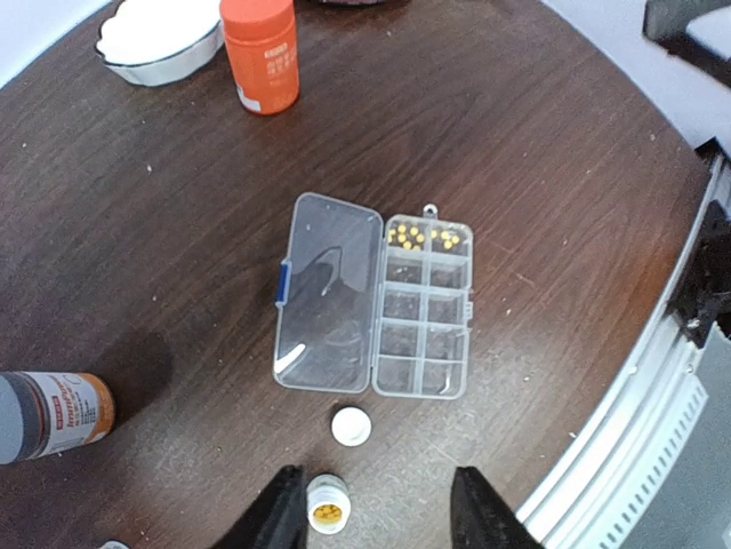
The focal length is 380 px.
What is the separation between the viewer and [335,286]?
0.267 meters

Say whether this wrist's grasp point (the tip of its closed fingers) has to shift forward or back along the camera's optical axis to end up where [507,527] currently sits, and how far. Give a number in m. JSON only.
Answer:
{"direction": "back", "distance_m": 0.030}

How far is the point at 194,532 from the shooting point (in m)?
0.226

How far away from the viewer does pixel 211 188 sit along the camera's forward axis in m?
0.281

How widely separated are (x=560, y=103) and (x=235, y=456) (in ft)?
1.459

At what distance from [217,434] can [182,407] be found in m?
0.032

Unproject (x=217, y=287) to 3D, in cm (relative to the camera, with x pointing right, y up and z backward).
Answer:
(-11.6, -0.1, -26.7)

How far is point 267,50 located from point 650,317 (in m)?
0.401

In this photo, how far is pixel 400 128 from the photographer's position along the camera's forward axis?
12.30 inches

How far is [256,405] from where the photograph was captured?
0.832ft

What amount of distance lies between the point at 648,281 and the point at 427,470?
27.6cm

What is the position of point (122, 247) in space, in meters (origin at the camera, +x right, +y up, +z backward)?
(-0.203, 0.031, -0.262)

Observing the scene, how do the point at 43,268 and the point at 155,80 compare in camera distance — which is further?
the point at 155,80

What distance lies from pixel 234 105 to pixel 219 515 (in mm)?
333

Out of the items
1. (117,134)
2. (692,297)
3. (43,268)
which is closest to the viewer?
(43,268)

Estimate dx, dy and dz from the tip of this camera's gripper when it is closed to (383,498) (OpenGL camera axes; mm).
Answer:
(4, -100, -157)

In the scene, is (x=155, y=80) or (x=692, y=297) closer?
(x=155, y=80)

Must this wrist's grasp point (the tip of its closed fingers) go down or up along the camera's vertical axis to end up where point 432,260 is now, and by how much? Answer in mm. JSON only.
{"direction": "up", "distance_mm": 71}

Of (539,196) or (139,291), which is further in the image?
(539,196)

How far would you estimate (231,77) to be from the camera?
12.02 inches

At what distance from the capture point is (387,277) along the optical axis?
27.0 cm

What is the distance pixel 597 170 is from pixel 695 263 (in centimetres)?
15.3

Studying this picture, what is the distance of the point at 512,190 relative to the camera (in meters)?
0.314

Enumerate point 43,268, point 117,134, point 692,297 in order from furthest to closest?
point 692,297 → point 117,134 → point 43,268

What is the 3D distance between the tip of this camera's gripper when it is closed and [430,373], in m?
0.170

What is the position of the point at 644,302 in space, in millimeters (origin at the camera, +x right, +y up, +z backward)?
(261, -16, -311)

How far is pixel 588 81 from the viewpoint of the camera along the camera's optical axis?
0.364 meters
